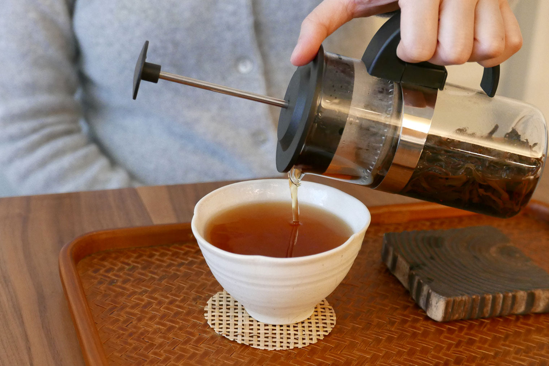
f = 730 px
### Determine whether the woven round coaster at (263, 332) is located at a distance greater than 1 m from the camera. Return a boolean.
false

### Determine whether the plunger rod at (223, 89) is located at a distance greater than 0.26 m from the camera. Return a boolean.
true

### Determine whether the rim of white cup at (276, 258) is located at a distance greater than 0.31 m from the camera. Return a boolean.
true

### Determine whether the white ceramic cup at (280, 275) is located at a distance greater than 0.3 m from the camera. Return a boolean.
true

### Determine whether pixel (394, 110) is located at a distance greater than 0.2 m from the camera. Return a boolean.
true

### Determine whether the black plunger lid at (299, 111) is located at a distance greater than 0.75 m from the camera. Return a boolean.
false

